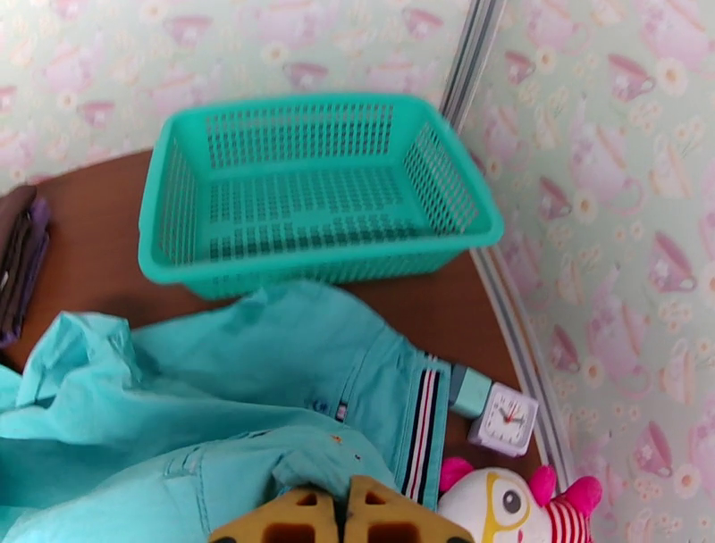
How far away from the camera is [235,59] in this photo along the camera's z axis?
0.42 meters

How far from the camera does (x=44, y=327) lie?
340 mm

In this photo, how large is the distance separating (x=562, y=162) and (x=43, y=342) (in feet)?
1.96

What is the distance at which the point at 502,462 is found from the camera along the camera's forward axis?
0.33m

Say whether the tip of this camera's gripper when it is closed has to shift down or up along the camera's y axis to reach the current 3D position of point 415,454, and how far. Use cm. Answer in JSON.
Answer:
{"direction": "down", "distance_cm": 9.1}

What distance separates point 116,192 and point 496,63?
58.6 centimetres

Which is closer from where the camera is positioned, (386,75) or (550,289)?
(550,289)

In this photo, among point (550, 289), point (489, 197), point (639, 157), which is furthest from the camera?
point (550, 289)

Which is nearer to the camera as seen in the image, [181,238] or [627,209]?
[627,209]

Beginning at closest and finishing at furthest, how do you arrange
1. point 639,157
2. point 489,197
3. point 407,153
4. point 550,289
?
point 639,157 → point 489,197 → point 550,289 → point 407,153

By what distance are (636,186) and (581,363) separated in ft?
0.71

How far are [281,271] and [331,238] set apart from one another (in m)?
0.12

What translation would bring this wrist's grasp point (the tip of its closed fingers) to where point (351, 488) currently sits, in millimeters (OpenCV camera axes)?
(-2, -4, -9)

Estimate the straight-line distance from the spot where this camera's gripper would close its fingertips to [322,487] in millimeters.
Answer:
14

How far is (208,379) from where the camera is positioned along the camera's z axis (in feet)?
1.09

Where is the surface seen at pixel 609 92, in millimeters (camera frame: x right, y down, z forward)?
(272, -215, 269)

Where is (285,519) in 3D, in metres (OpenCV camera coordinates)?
(-0.014, 0.046, 0.068)

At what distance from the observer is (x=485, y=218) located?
0.36 m

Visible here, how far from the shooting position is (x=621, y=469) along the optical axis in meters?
0.30

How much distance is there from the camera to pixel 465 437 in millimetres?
346

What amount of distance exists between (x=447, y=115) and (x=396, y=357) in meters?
0.43

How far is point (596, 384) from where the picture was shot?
35.2cm

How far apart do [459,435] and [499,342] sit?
0.12 metres

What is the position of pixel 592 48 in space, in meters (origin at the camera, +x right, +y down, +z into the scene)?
(0.266, -0.273, 0.266)

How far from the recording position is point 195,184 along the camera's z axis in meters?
0.44

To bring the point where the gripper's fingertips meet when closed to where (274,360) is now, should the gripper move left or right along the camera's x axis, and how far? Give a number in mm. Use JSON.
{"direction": "left", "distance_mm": 73}

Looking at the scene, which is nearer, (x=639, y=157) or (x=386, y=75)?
(x=639, y=157)
